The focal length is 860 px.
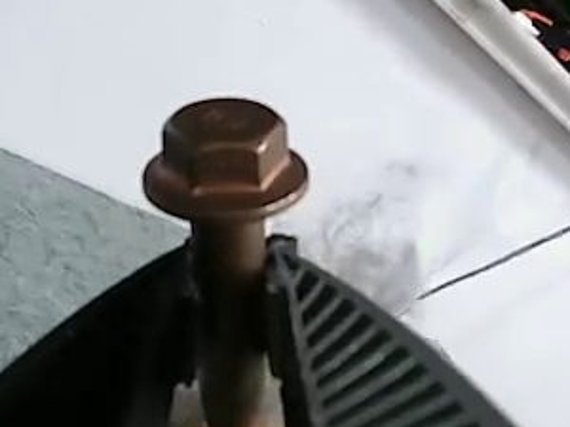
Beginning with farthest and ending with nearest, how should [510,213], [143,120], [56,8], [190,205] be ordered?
1. [510,213]
2. [143,120]
3. [56,8]
4. [190,205]

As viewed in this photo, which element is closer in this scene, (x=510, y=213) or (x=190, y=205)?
(x=190, y=205)

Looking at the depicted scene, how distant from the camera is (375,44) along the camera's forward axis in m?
0.575

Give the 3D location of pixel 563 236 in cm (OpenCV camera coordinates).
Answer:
(25.7, 2.0, 80.5)

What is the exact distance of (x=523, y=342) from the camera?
896mm

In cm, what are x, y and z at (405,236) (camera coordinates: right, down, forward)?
(10.2, 1.9, 72.8)

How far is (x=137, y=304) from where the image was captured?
0.125 metres

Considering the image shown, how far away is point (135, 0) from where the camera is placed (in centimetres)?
48.2

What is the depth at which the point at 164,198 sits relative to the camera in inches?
5.15

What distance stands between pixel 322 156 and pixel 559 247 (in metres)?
0.304

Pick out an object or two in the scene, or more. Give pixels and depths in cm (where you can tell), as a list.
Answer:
- bolt [225, 169]: 13.0 cm
- loose black cable [544, 240]

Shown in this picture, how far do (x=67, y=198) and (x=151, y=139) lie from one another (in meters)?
0.070

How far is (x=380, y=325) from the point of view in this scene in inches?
4.72

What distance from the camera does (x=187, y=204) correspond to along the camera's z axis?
129 mm

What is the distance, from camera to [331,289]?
0.130 metres

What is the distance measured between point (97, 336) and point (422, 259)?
0.660 metres

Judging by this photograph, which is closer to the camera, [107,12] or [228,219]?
[228,219]

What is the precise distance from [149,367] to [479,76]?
561mm
